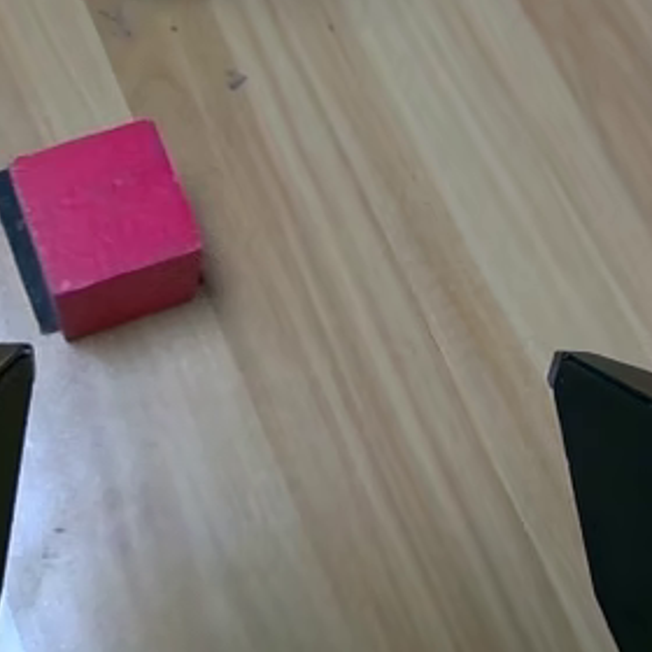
### Check whether the width of the red block is under 2 cm.
No

### Tell me the distance from the camera to the red block. Answer in cm. Number only.
23.1

